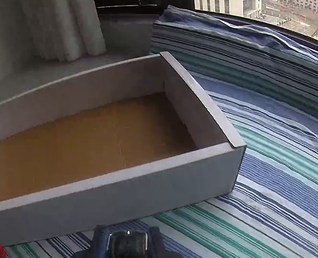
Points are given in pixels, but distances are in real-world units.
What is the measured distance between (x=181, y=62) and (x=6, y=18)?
0.766m

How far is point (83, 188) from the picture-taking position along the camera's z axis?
0.245 m

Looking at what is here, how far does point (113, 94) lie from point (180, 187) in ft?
1.024

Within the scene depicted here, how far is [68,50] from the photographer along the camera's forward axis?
776 millimetres

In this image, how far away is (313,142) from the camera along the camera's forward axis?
0.404m

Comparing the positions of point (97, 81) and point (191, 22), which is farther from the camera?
point (191, 22)

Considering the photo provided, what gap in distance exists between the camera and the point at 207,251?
10.69 inches

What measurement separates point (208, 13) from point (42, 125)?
1.954 feet

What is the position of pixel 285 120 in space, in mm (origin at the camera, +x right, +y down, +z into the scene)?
(281, -31, 457)

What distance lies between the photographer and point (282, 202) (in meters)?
0.316

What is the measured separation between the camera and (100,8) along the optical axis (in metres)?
0.899

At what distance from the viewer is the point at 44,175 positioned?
1.280ft

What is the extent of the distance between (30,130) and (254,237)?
524 millimetres

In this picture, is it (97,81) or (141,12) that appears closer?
(97,81)

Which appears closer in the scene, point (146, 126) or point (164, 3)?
point (146, 126)

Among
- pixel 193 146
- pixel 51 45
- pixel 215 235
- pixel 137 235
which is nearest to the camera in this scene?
pixel 137 235

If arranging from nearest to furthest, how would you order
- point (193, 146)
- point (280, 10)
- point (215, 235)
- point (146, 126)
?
point (215, 235), point (193, 146), point (146, 126), point (280, 10)

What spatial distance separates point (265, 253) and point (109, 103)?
448 mm

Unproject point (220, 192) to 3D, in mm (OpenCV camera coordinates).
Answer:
(95, 92, 330)

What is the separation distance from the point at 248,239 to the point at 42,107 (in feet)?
1.611

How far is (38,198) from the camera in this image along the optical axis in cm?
23.7

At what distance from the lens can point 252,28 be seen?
0.518 metres

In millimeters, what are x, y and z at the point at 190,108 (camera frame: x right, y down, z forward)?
(55, -37, 403)
